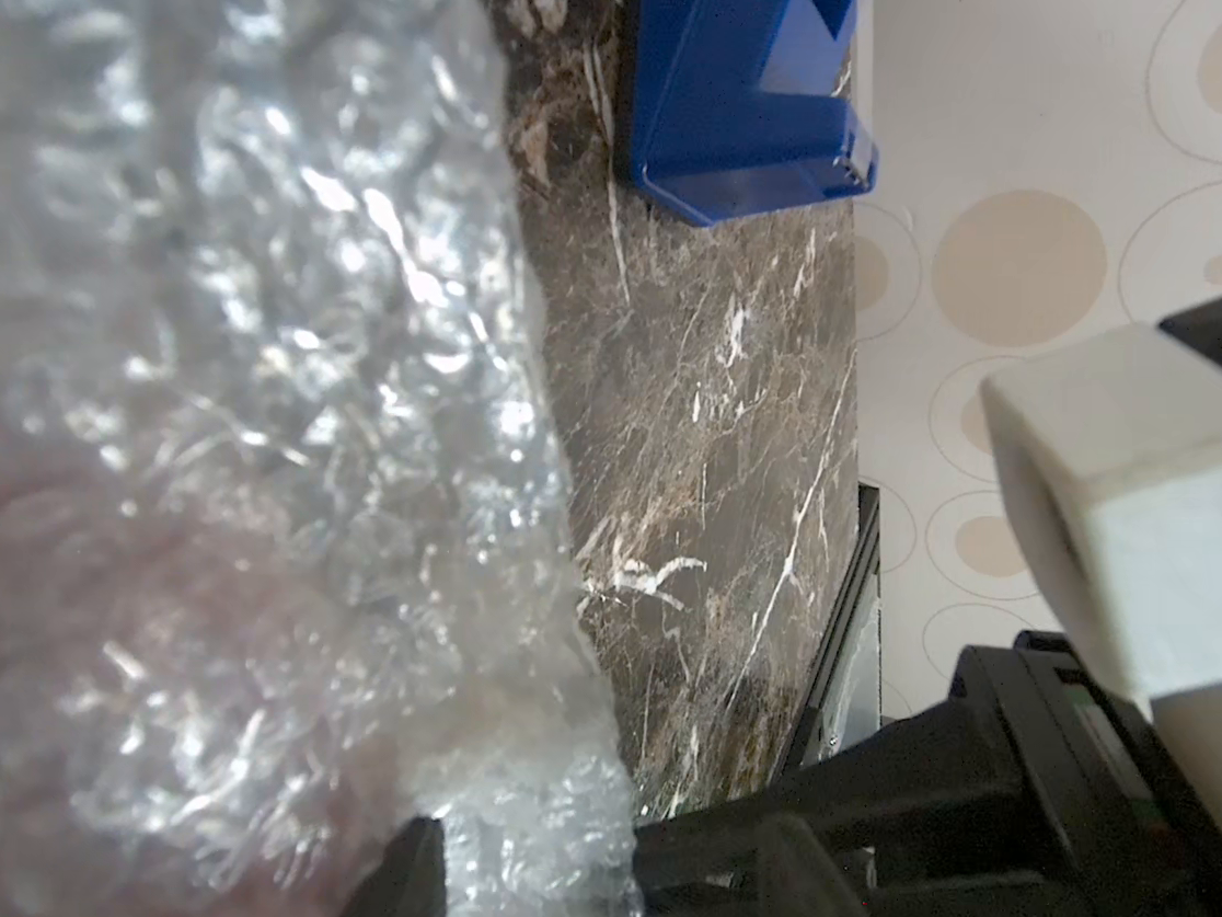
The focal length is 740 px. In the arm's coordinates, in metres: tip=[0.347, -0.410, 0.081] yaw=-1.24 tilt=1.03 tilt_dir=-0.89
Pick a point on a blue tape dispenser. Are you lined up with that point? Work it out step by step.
Blue tape dispenser: at (749, 9)
Where the gripper would land if lowered vertically: (247, 693)
Error right in the image ≈ 0.130 m
Error up in the image ≈ 0.139 m
Image right, in the arm's axes = (cos(yaw), sin(yaw)) = (cos(-1.24), sin(-1.24)) = (0.325, -0.946)
Image up, in the arm's axes = (-sin(yaw), cos(yaw)) = (0.946, 0.325)
Move = error right × image right + error up × image up = 0.130 × (0.325, -0.946) + 0.139 × (0.946, 0.325) = (0.174, -0.078) m
Target = tip + move = (0.347, -0.410) + (0.174, -0.078) = (0.521, -0.488) m
Distance to move = √(0.174² + (-0.078)²) = 0.191 m
Lined up (within 0.02 m)? 0.191 ≥ 0.02, so no
